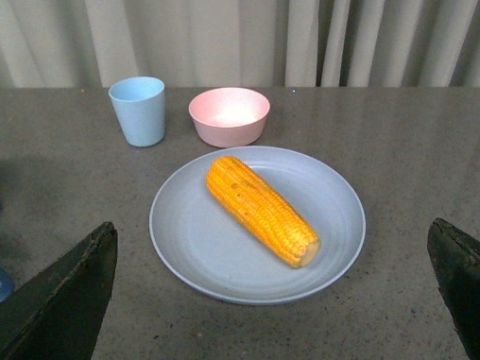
How far does the hand have to reach forward to get level with the corn at (245, 194)?
A) 23 cm
B) 12 cm
-> A
Which way should I jog the tool to line it up with the plate at (200, 243), left or right?
A) left
B) right
-> A
How much up or down, in gripper terms, separates the jaws' aim from the plate at (200, 243)?
A) up: 21 cm
B) down: 21 cm
-> B
